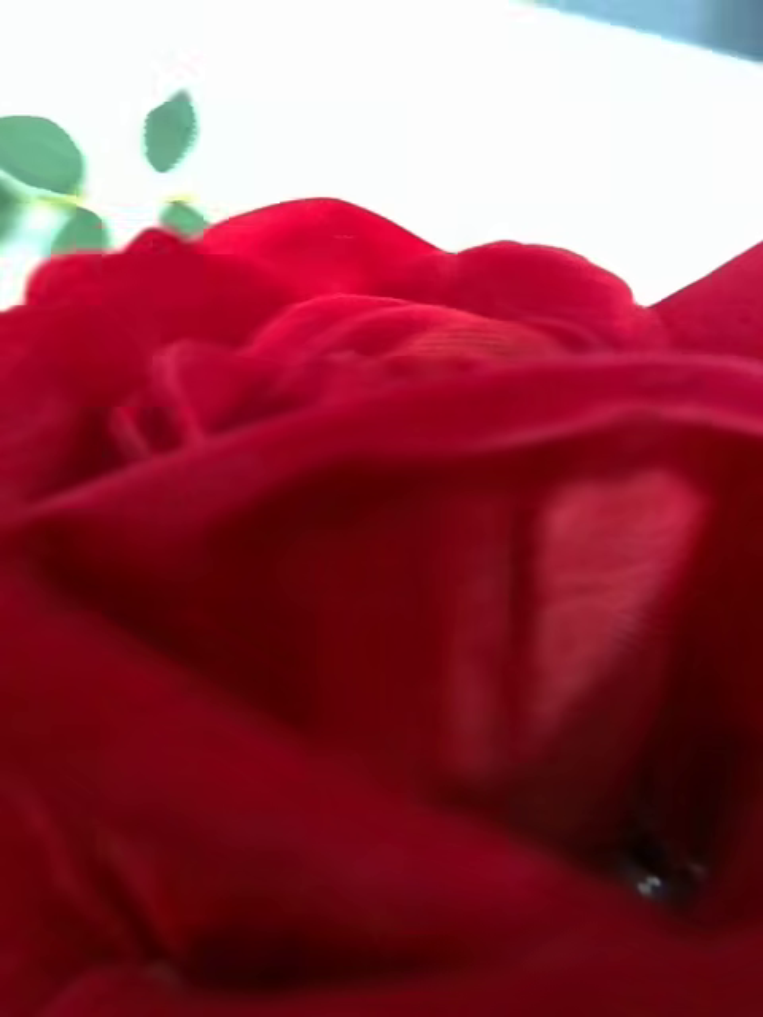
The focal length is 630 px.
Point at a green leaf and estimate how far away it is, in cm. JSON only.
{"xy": [43, 153], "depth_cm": 25.7}
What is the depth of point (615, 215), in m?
0.353
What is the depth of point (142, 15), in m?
0.268
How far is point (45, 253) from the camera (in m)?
0.261
